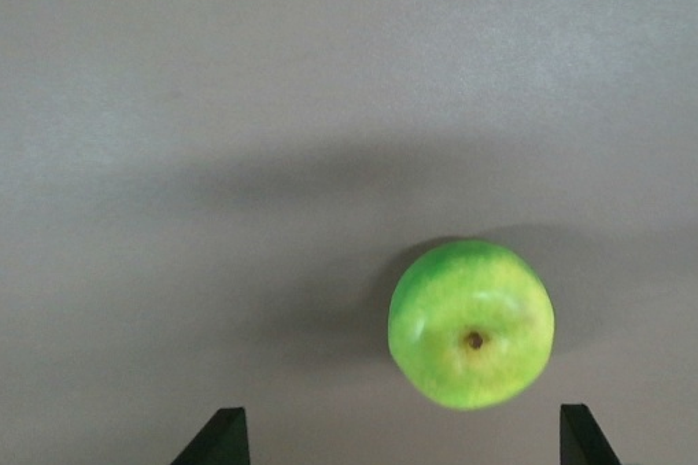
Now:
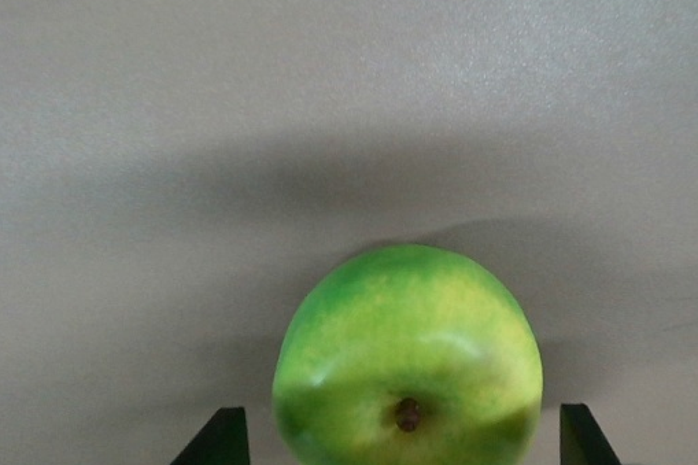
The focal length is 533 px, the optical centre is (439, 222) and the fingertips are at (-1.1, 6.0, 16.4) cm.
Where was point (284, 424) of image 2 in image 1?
[401, 346]
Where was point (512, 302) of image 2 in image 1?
[536, 277]
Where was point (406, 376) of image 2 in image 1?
[476, 316]
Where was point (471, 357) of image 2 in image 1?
[513, 307]
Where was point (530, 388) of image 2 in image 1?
[547, 329]
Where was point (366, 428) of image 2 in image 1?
[451, 348]
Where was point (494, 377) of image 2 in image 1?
[527, 319]
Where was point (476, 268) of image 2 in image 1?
[514, 255]
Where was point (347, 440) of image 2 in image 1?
[439, 355]
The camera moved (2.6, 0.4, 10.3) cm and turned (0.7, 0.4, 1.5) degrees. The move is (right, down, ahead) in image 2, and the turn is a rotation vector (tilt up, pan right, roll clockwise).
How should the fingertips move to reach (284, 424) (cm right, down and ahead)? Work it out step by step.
Match in image 1: (401, 346)
Lens distortion: small
With the camera's turn undone = (401, 346) rotated by (-0.7, -0.4, -1.5) degrees = (400, 354)
Shift in x = 400 - 284 = 116 px
Pixels from centre = 400 - 439 = -39 px
Depth = (focal length * move right - pixels from centre * move ahead) / shift = (533 * 2.6 - (-39) * 10.3) / 116 = (1385.8 - (-401.7)) / 116 = 1787.5 / 116 = 15.4 cm
Right of the camera = (x - centre x) * depth / focal length = (284 - 439) * 15.4 / 533 = -4.5 cm
Down from the camera = (y - centre y) * depth / focal length = (424 - 222) * 15.4 / 533 = 5.8 cm
From the fingertips = (right, down, depth) - fingertips = (-4.5, 5.8, 15.4) - (-1.1, 6.0, 16.4) = (-3.4, -0.2, -1.0) cm
Is that point where the fingertips would close? maybe
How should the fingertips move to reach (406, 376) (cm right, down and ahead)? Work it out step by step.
Match in image 1: (476, 316)
Lens distortion: small
With the camera's turn undone = (476, 316) rotated by (-0.7, -0.4, -1.5) degrees = (475, 322)
Shift in x = 475 - 406 = 69 px
Pixels from centre = 475 - 439 = 36 px
Depth = (focal length * move right - pixels from centre * move ahead) / shift = (533 * 2.6 - 36 * 10.3) / 69 = (1385.8 - 370.8) / 69 = 1015 / 69 = 14.7 cm
Right of the camera = (x - centre x) * depth / focal length = (406 - 439) * 14.7 / 533 = -0.9 cm
Down from the camera = (y - centre y) * depth / focal length = (376 - 222) * 14.7 / 533 = 4.2 cm
From the fingertips = (right, down, depth) - fingertips = (-0.9, 4.2, 14.7) - (-1.1, 6.0, 16.4) = (0.2, -1.8, -1.7) cm
Is that point where the fingertips would close? no
